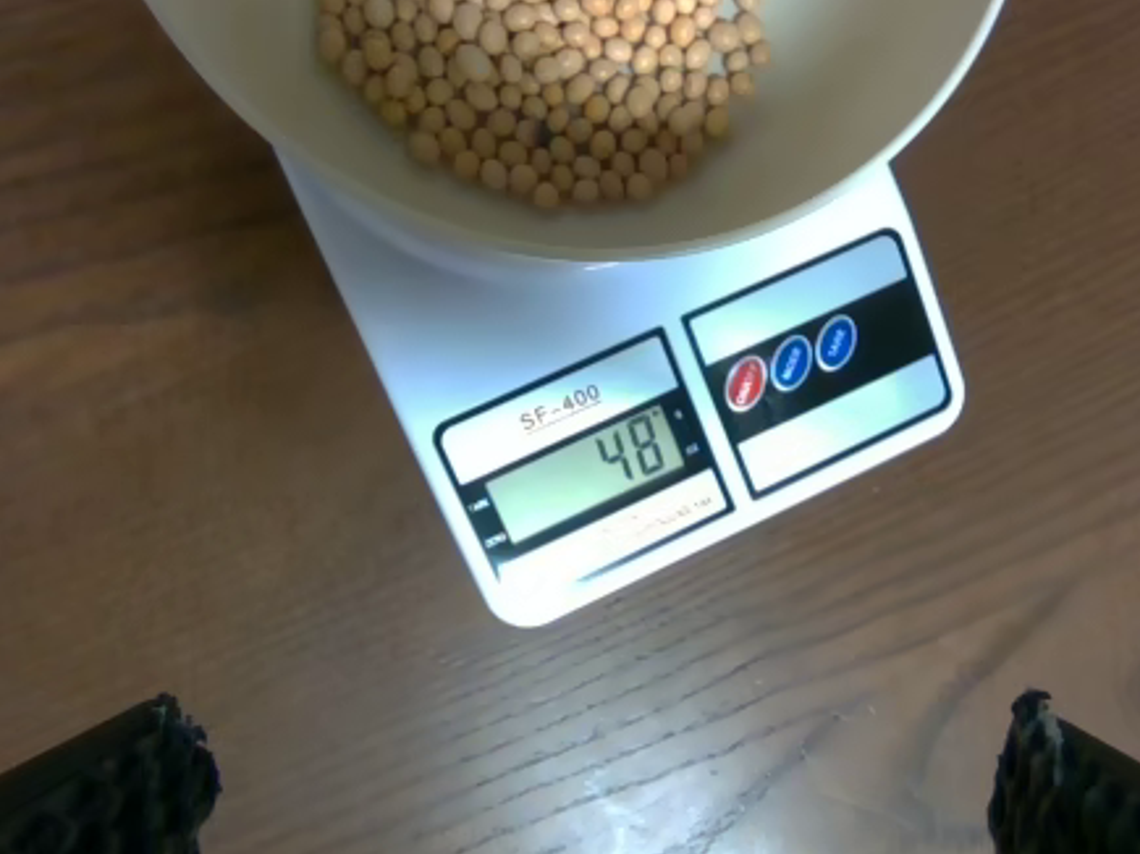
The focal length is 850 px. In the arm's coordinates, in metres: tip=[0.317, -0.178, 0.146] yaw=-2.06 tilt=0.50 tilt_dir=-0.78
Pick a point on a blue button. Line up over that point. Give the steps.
Blue button: at (792, 362)
Where the gripper would land: (525, 599)
Error right in the image: about 0.073 m
Error up in the image: about 0.066 m
Image right, in the arm's axes = (cos(yaw), sin(yaw)) = (cos(-2.06), sin(-2.06)) = (-0.470, -0.883)
Image up, in the arm's axes = (-sin(yaw), cos(yaw)) = (0.883, -0.470)
Move = error right * image right + error up * image up = 0.073 * (-0.470, -0.883) + 0.066 * (0.883, -0.470) = (0.024, -0.095) m
Goal = tip + move = (0.317, -0.178) + (0.024, -0.095) = (0.341, -0.273) m
Length of the move = sqrt(0.024^2 + (-0.095)^2) = 0.098 m
Lined up before the move (within 0.02 m)? 0.098 >= 0.02, so no
